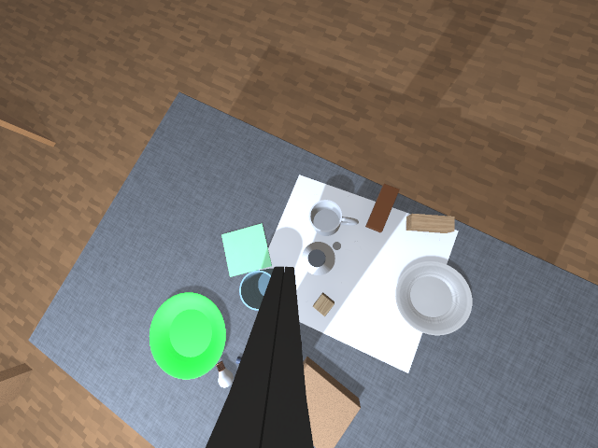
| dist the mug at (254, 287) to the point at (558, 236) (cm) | 158 |
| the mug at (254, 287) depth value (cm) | 54 |
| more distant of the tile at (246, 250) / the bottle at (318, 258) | tile |
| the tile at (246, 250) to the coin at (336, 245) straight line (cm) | 22 |
